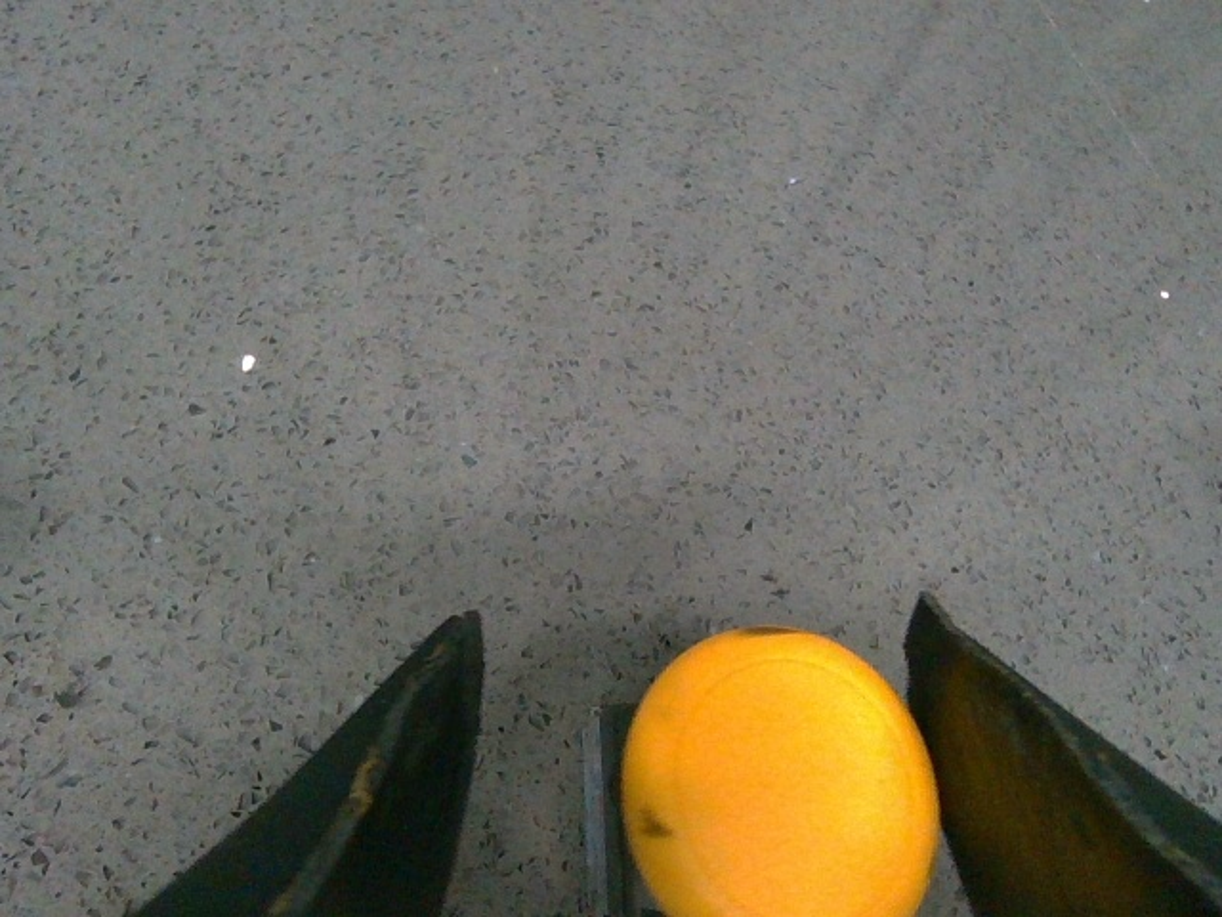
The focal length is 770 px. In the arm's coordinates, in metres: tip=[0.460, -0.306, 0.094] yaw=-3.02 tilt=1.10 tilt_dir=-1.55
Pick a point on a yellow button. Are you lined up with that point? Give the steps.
Yellow button: at (778, 772)
Going straight down, the gripper lands at: (588, 739)
Gap right in the image ≈ 0.007 m
Gap up in the image ≈ -0.020 m
Image right, in the arm's axes = (cos(yaw), sin(yaw)) = (cos(-3.02), sin(-3.02)) = (-0.993, -0.121)
Image up, in the arm's axes = (-sin(yaw), cos(yaw)) = (0.121, -0.993)
Move = gap right × image right + gap up × image up = 0.007 × (-0.993, -0.121) + (-0.020) × (0.121, -0.993) = (-0.009, 0.019) m
New position = tip + move = (0.460, -0.306) + (-0.009, 0.019) = (0.451, -0.287) m
Distance to move = √((-0.009)² + 0.019²) = 0.021 m
Lined up (within 0.02 m)? 0.021 ≥ 0.02, so no
